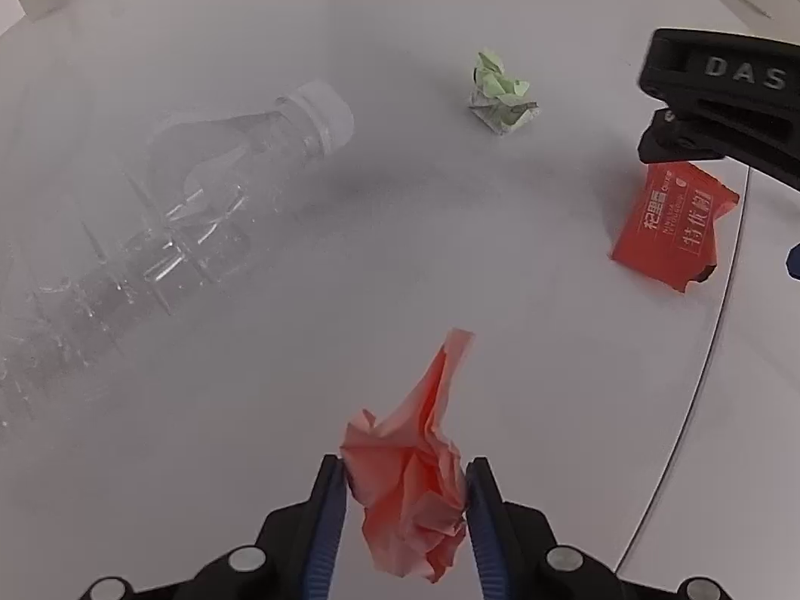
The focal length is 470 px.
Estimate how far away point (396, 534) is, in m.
0.104
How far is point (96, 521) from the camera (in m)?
0.147
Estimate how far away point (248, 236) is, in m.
0.186
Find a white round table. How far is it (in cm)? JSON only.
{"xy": [335, 61], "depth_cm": 22.4}
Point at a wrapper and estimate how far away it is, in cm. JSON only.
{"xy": [675, 226], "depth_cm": 18.4}
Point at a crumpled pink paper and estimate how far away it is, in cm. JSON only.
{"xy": [407, 476], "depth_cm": 10.2}
